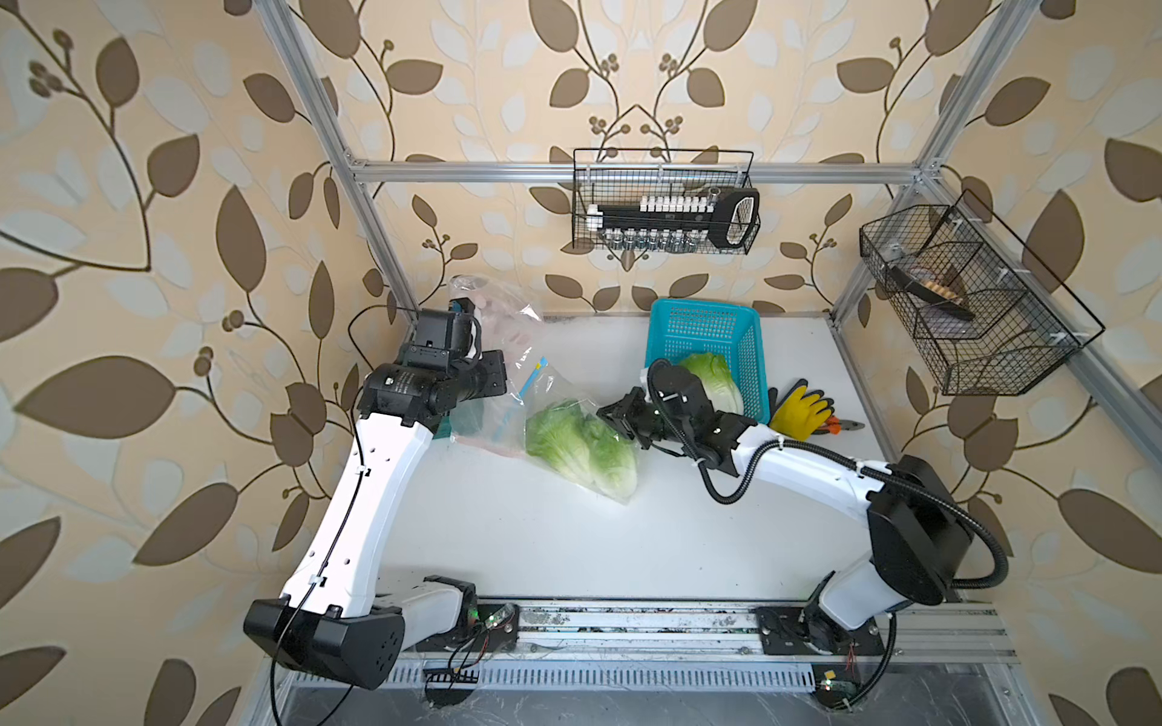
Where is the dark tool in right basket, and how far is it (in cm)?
(943, 297), 75.6 cm
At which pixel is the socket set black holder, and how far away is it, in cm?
(730, 218), 85.3 cm
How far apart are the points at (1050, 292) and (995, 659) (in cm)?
59.6
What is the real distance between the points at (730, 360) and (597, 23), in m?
0.760
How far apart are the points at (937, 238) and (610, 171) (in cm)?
65.0
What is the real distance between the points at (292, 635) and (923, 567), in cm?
57.3
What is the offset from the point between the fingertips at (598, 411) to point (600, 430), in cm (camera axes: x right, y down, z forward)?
0.3, 3.6, 0.7
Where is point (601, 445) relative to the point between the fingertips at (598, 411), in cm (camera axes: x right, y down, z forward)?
0.4, 6.2, -0.1
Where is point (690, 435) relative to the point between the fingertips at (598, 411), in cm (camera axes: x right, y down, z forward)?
13.3, 1.5, -17.4
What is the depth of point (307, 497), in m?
0.845
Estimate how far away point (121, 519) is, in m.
0.523
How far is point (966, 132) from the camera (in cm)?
84.5
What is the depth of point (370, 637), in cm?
40.1
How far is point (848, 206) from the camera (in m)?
1.008
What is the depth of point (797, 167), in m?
0.926
